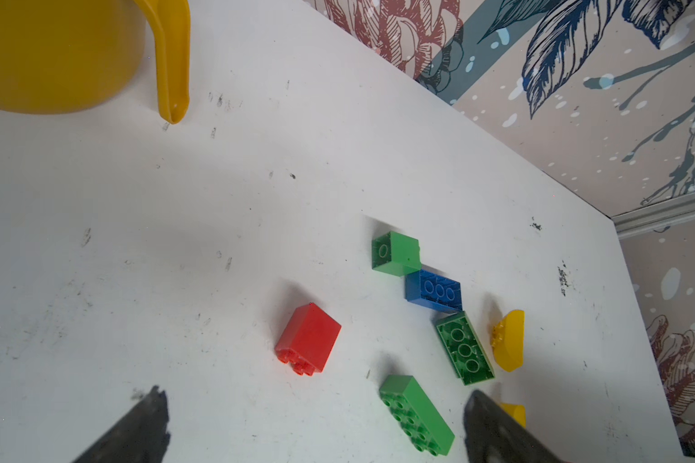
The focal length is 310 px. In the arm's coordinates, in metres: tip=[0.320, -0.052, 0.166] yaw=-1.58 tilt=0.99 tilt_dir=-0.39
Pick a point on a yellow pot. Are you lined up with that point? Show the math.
Yellow pot: pixel (26, 39)
Going straight down, the gripper lands at: (207, 390)
Offset right in the image ≈ -0.132 m
Offset up in the image ≈ 0.162 m
Image right, in the arm's axes = (cos(yaw), sin(yaw)) = (cos(-1.58), sin(-1.58)) = (-0.009, -1.000)
Image up, in the arm's axes = (-sin(yaw), cos(yaw)) = (1.000, -0.009)
Move = offset right × image right + offset up × image up = -0.132 × (-0.009, -1.000) + 0.162 × (1.000, -0.009) = (0.163, 0.131) m
Goal = tip + move = (0.320, -0.052) + (0.163, 0.131) = (0.483, 0.079) m
Distance to move = √(0.163² + 0.131²) = 0.209 m
Lined up (within 0.02 m)? 0.209 ≥ 0.02, so no
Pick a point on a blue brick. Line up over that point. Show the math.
Blue brick: pixel (434, 291)
Going straight down, the gripper lands at: (207, 390)
Offset right in the image ≈ 0.220 m
Offset up in the image ≈ 0.087 m
Image right, in the arm's axes = (cos(yaw), sin(yaw)) = (cos(-1.58), sin(-1.58)) = (-0.009, -1.000)
Image up, in the arm's axes = (-sin(yaw), cos(yaw)) = (1.000, -0.009)
Move = offset right × image right + offset up × image up = 0.220 × (-0.009, -1.000) + 0.087 × (1.000, -0.009) = (0.085, -0.221) m
Goal = tip + move = (0.320, -0.052) + (0.085, -0.221) = (0.405, -0.273) m
Distance to move = √(0.085² + (-0.221)²) = 0.237 m
Lined up already (within 0.02 m)? 0.237 ≥ 0.02, so no
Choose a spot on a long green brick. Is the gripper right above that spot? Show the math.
Long green brick: pixel (404, 397)
Going straight down, the gripper lands at: (207, 390)
Offset right in the image ≈ 0.156 m
Offset up in the image ≈ -0.007 m
Image right, in the arm's axes = (cos(yaw), sin(yaw)) = (cos(-1.58), sin(-1.58)) = (-0.009, -1.000)
Image up, in the arm's axes = (-sin(yaw), cos(yaw)) = (1.000, -0.009)
Move = offset right × image right + offset up × image up = 0.156 × (-0.009, -1.000) + (-0.007) × (1.000, -0.009) = (-0.008, -0.156) m
Goal = tip + move = (0.320, -0.052) + (-0.008, -0.156) = (0.312, -0.208) m
Distance to move = √((-0.008)² + (-0.156)²) = 0.156 m
Lined up (within 0.02 m)? 0.156 ≥ 0.02, so no
